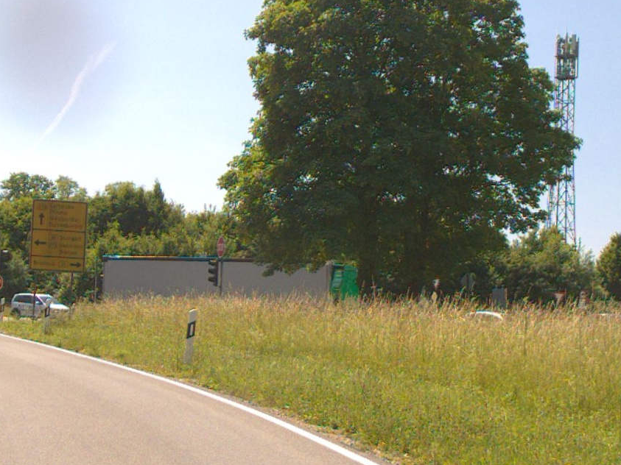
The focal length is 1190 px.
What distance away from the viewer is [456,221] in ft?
132

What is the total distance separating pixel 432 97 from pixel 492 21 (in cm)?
686

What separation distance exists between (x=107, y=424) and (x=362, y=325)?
27.5 ft

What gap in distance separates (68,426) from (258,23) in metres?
29.9

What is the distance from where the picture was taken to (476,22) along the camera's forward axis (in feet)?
144

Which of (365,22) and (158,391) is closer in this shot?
(158,391)

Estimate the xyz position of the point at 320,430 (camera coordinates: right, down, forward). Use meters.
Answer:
(0.10, 1.94, 12.16)

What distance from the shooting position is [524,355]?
1629cm

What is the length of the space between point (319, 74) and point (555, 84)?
31.8 feet

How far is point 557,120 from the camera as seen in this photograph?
42.4 m

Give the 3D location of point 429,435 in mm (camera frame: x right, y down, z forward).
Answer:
(1112, 1815, 11134)

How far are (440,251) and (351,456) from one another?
29.7m

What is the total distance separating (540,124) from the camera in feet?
141

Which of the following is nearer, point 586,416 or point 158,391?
point 586,416

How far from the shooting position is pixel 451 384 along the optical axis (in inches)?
664

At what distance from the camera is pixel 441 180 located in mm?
40403

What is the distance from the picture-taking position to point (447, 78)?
42199mm

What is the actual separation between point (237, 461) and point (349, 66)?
3032cm

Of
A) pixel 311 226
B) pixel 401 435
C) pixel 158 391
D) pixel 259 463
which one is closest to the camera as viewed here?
pixel 259 463

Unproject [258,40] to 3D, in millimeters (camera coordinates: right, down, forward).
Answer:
(-1791, -6255, 40740)

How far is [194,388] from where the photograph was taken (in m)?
16.5

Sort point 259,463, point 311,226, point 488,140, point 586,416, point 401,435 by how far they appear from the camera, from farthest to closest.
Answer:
point 488,140 > point 311,226 > point 586,416 > point 401,435 > point 259,463
